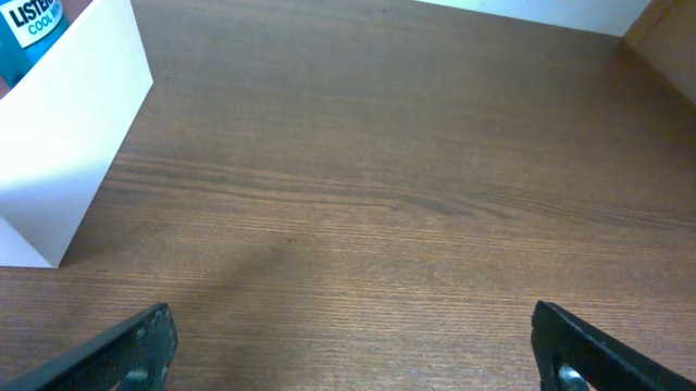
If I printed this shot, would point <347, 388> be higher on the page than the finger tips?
No.
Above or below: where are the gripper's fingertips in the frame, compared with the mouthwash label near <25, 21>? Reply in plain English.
The gripper's fingertips appear below the mouthwash label near <25, 21> in the frame.
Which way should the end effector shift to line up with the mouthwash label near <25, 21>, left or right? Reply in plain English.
Relative to the end effector, the mouthwash label near <25, 21> falls on the left.
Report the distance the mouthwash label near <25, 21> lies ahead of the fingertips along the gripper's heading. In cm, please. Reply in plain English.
Ignoring sideways offset, the mouthwash label near <25, 21> is ahead of the fingertips along the gripper's pointing direction by 15.7 cm.
